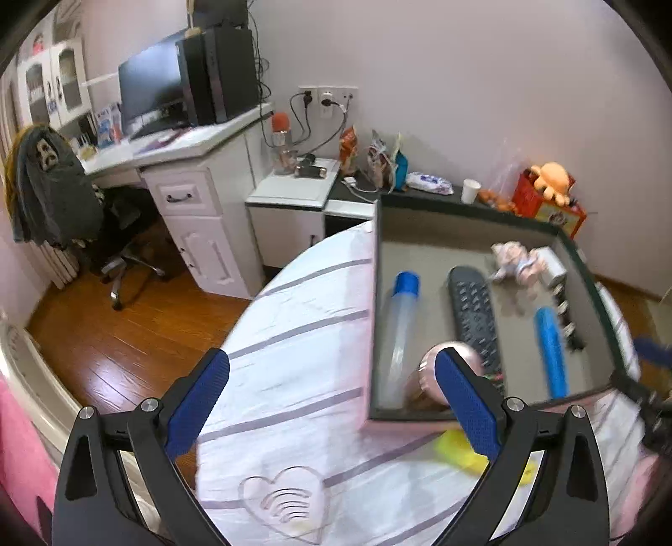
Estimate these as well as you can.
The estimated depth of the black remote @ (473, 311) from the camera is 8.4 inches.
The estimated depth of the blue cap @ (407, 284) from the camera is 9.0 inches.
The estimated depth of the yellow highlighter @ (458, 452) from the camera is 5.5 inches.
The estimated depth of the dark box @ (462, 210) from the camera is 10.7 inches.
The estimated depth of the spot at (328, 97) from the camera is 34.3 inches.
